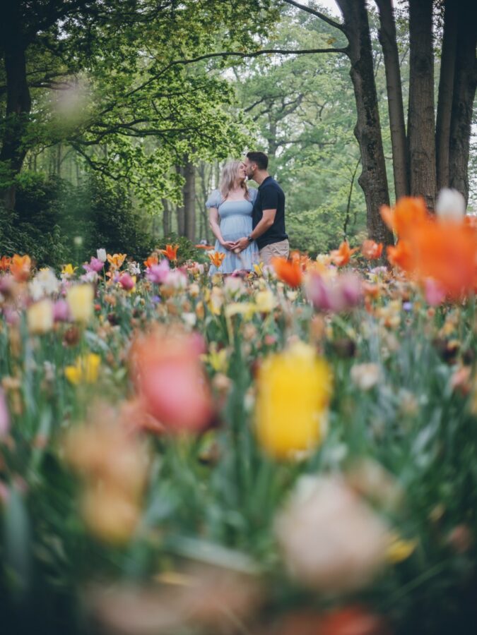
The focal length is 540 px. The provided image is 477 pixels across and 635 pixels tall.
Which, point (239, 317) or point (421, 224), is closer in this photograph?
point (421, 224)

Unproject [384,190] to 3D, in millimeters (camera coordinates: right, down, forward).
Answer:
(1961, -1710, 7297)

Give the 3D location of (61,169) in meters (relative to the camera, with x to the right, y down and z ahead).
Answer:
(-8.24, -6.88, 25.28)

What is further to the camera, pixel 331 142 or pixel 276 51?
pixel 331 142

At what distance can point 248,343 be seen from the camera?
146 centimetres

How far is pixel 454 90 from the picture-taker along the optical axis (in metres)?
7.37

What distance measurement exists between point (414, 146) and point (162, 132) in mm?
7017

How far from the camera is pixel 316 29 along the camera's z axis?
2562 centimetres

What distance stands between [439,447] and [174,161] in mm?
12779

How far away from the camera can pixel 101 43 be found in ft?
34.1

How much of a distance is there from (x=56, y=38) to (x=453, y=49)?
7.80m

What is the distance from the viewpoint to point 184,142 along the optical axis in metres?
12.5

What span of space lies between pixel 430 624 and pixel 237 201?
5.05 metres

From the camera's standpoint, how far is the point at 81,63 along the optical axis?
35.0 feet

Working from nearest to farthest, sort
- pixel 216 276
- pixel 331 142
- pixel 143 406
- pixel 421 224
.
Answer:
pixel 143 406
pixel 421 224
pixel 216 276
pixel 331 142

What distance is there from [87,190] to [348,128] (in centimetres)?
1529

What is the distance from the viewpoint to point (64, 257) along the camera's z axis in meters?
11.2

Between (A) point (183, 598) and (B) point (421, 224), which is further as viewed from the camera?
(B) point (421, 224)

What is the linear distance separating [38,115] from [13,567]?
11.0 metres

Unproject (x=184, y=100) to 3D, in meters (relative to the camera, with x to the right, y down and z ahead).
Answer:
(-1.19, -4.80, 12.02)

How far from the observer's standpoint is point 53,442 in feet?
2.86

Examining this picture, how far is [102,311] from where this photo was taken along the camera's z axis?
7.02ft

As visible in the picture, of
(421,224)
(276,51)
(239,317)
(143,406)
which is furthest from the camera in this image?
(276,51)
